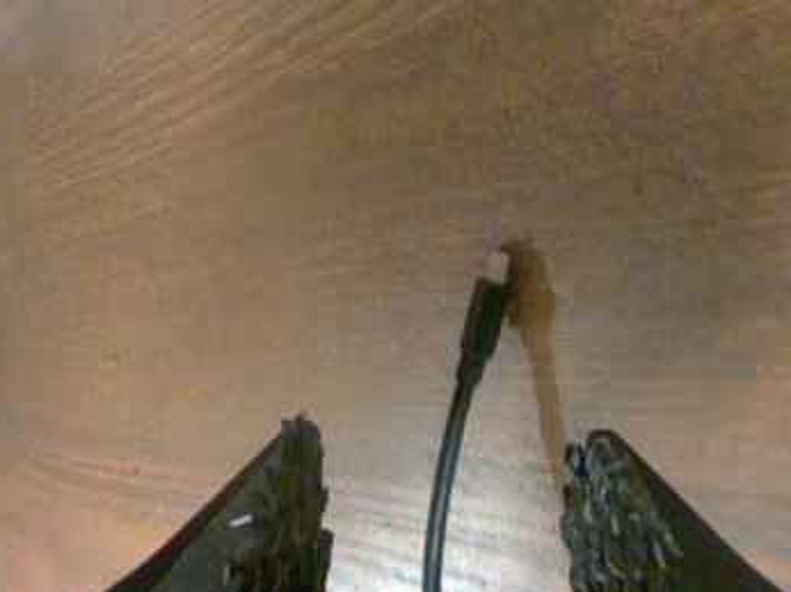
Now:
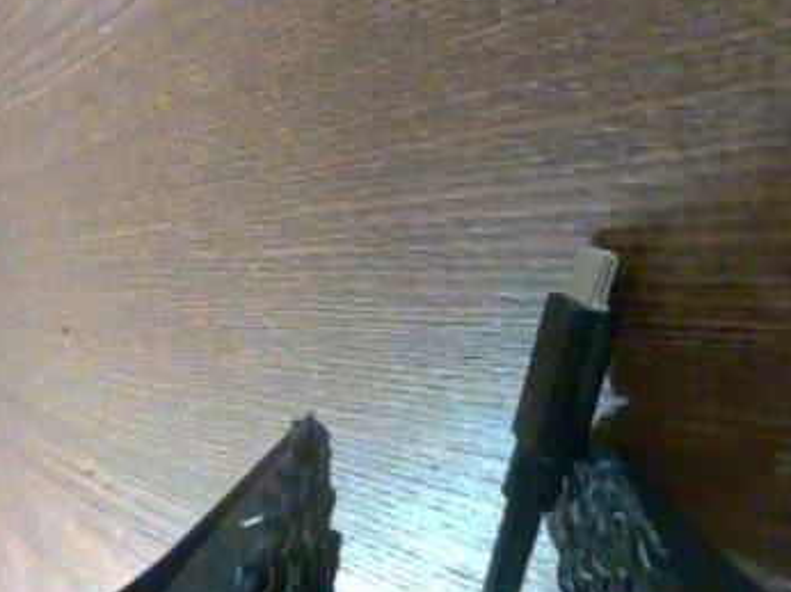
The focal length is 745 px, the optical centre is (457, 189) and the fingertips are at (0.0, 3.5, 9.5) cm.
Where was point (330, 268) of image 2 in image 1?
[338, 284]
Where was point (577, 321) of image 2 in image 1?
[489, 290]
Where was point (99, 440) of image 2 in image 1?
[144, 439]
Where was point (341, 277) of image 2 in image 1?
[351, 286]
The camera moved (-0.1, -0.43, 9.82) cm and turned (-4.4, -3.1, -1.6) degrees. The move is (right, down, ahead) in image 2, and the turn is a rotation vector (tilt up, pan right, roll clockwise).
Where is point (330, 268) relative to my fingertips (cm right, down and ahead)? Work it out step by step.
In image 1: (338, 284)
Lens distortion: small
Without the rotation = (338, 284) rotated by (4.4, 3.1, 1.6) degrees = (378, 223)
Shift in x = 378 - 330 = 48 px
Pixels from centre = 378 - 457 = -79 px
Depth = (focal length · move right - pixels from centre · move ahead) / shift = (745 · (-0.1) - (-79) · 9.82) / 48 = (-74.5 - (-775.78)) / 48 = 701.28 / 48 = 14.6 cm
Right of the camera = (x - centre x) · depth / focal length = (330 - 457) · 14.6 / 745 = -2.5 cm
Down from the camera = (y - centre y) · depth / focal length = (268 - 189) · 14.6 / 745 = 1.5 cm
From the fingertips = (right, down, depth) - fingertips = (-2.5, 1.5, 14.6) - (0.0, 3.5, 9.5) = (-2.5, -2.0, 5.1) cm
Would the fingertips close on that exact spot? no
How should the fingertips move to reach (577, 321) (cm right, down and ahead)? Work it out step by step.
In image 1: (489, 290)
Lens distortion: small
Without the rotation = (489, 290) rotated by (4.4, 3.1, 1.6) degrees = (527, 234)
Shift in y = 234 - 321 = -87 px
Pixels from centre = 234 - 189 = 45 px
Depth = (focal length · move down - pixels from centre · move ahead) / shift = (745 · (-0.43) - 45 · 9.82) / (-87) = (-320.35 - 441.9) / (-87) = -762.25 / (-87) = 8.8 cm
Right of the camera = (x - centre x) · depth / focal length = (577 - 457) · 8.8 / 745 = 1.4 cm
Down from the camera = (y - centre y) · depth / focal length = (321 - 189) · 8.8 / 745 = 1.6 cm
From the fingertips = (right, down, depth) - fingertips = (1.4, 1.6, 8.8) - (0.0, 3.5, 9.5) = (1.4, -1.9, -0.7) cm
Would the fingertips close on that exact spot? no
